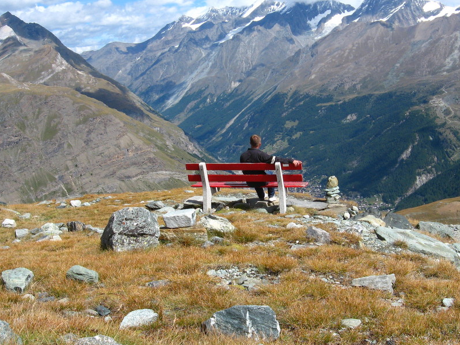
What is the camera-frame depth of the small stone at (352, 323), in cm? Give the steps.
Edge pixels: (340, 323), (362, 323)
True span parallel to the image plane ≈ 34.9 cm
Span in pixels = 362 - 340 = 22 px
Focal length ≈ 400 px
Depth = focal length * true span / span in pixels = 400 * 34.9 / 22 = 634.5 cm
